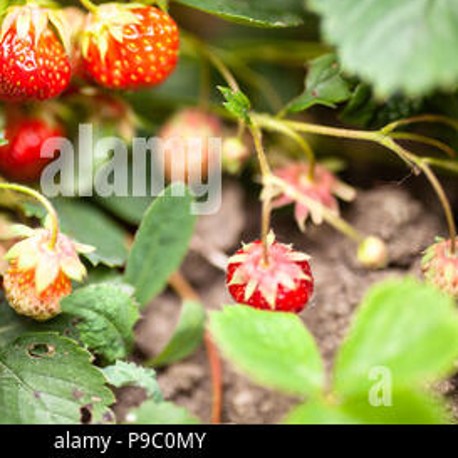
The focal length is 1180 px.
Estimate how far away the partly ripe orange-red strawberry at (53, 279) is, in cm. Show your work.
Edges: (61, 232), (21, 315)
Actual span ≈ 2.3 cm
Span in pixels = √((61 - 21)² + (315 - 232)²) = 92 px
Distance from the camera = focal length · actual span / span in pixels = 1180 · 2.3 / 92 = 29.5 cm
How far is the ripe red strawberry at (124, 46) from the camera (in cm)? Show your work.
Edges: (80, 45), (180, 45)
Actual span ≈ 2.6 cm
Span in pixels = 180 - 80 = 100 px
Distance from the camera = focal length · actual span / span in pixels = 1180 · 2.6 / 100 = 30.7 cm
